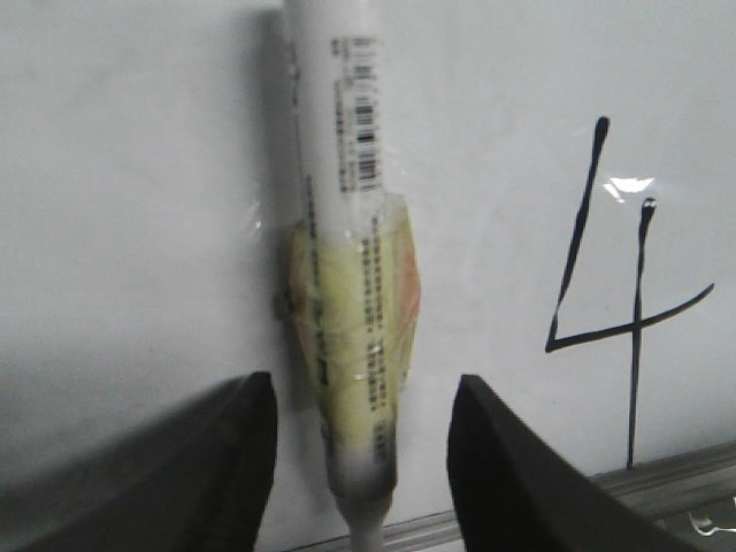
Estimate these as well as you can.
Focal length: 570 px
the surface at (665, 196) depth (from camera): 15.8 cm
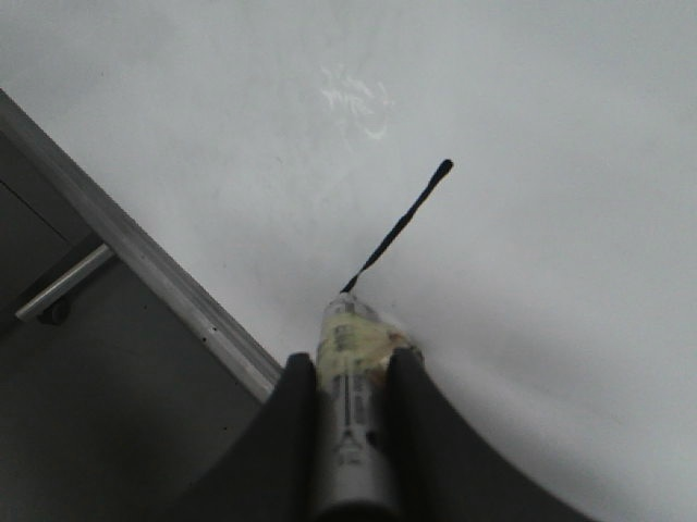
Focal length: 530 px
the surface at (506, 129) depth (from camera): 15.9 cm
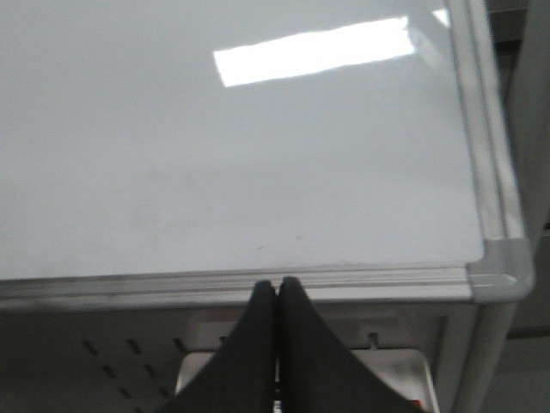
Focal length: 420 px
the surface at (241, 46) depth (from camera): 25.0 cm
